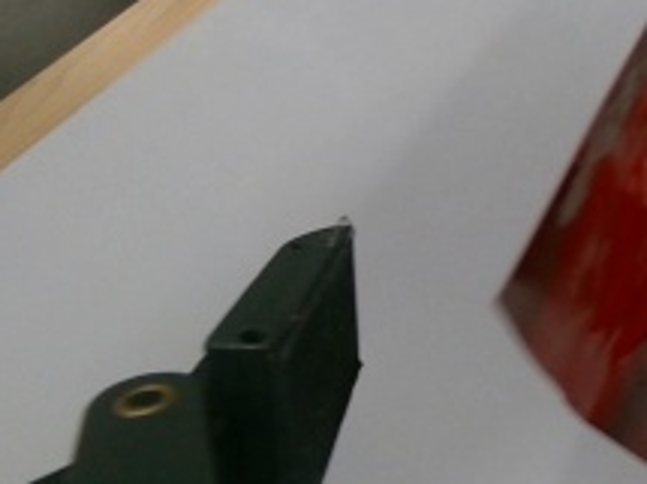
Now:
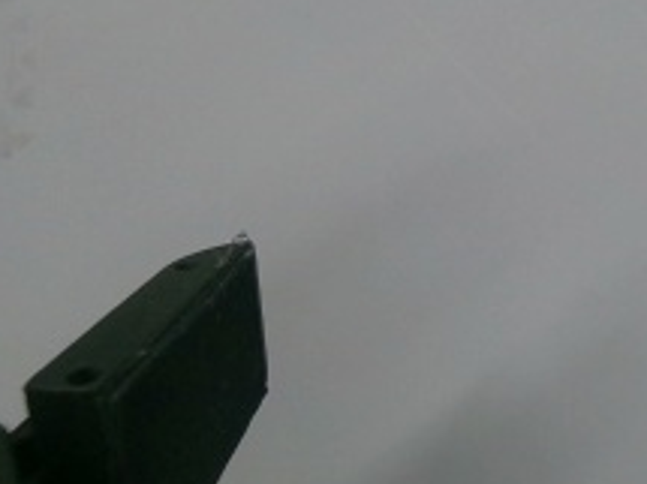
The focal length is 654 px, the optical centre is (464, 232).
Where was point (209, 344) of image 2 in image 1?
on the gripper
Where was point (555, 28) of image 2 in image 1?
[358, 441]
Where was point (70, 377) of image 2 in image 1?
on the gripper
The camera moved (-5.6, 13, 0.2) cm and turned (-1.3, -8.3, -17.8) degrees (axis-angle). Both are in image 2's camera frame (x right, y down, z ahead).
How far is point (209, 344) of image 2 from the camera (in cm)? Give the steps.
Same point in image 1: it moves with the camera, so can't triangulate
Depth ~ 7.9 cm
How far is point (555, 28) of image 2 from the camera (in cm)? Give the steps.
Same point in image 1: (358, 441)
Lens distortion: small
With the camera's turn undone = (358, 441) rotated by (1.3, 8.3, 17.8) degrees = (398, 394)
Parallax in y = 394 - 28 = 366 px
Pixels from centre = 394 - 232 = 162 px
Depth = (focal length * move down - pixels from centre * move ahead) / parallax = (654 * 13 - 162 * 0.2) / 366 = (8502 - 32.4) / 366 = 8469.6 / 366 = 23.1 cm
